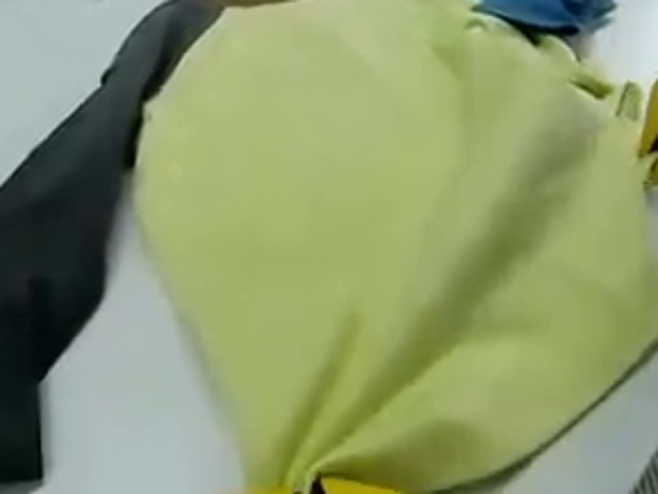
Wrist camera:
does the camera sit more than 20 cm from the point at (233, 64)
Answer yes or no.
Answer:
Yes
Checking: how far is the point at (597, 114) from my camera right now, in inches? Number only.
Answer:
9.3
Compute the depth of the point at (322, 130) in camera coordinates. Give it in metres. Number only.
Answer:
0.245
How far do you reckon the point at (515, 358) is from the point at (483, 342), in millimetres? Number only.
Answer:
13
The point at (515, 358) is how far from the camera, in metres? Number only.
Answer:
0.159
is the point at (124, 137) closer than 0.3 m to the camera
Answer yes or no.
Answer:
Yes
